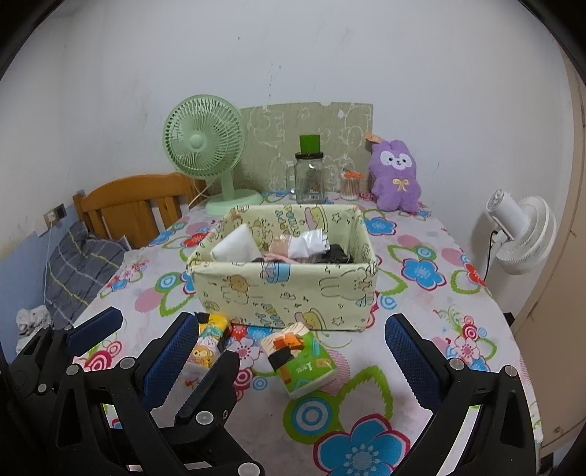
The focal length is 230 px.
The camera sees the green desk fan at pixel (x=209, y=154) at a depth of 45.6 centimetres.
The distance between the camera and the green lid at pixel (x=310, y=144) comes out to 50.4 centimetres.
Looking at the small swab jar at pixel (x=350, y=187) and the yellow cartoon tissue pack at pixel (x=209, y=342), what sits nearer the lens is the yellow cartoon tissue pack.
When the pale yellow cartoon-print fabric box at pixel (x=286, y=289) and the purple plush at pixel (x=397, y=178) are compared by camera distance, the farther is the purple plush.
The distance of the yellow cartoon tissue pack at pixel (x=209, y=342) from the pale yellow cartoon-print fabric box at pixel (x=286, y=289) is about 10.3 centimetres.
